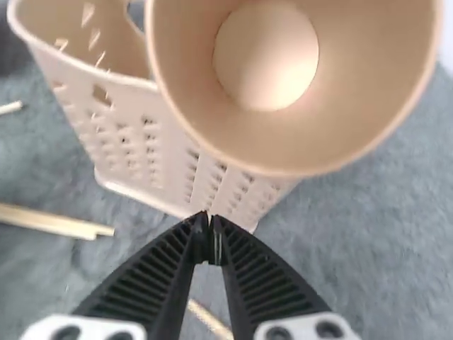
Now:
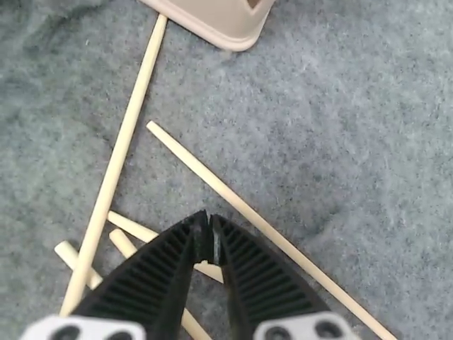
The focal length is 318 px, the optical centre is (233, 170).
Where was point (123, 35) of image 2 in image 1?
hidden
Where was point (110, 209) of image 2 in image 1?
out of view
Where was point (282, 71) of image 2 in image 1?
[276, 244]
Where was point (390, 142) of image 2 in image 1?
[367, 286]
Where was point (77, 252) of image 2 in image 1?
out of view
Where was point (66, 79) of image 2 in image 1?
hidden
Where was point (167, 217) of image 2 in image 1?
out of view
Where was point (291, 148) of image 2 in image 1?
hidden
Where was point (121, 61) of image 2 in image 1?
hidden
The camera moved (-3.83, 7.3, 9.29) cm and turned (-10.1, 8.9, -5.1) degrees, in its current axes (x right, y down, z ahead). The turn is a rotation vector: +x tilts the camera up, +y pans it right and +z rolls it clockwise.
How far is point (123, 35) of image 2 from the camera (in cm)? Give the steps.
Same point in image 1: hidden, so can't triangulate
Depth by eye ≈ 15.8 cm
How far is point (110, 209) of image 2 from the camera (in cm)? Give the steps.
Same point in image 1: out of view, so can't triangulate
Depth by eye ≈ 14.1 cm
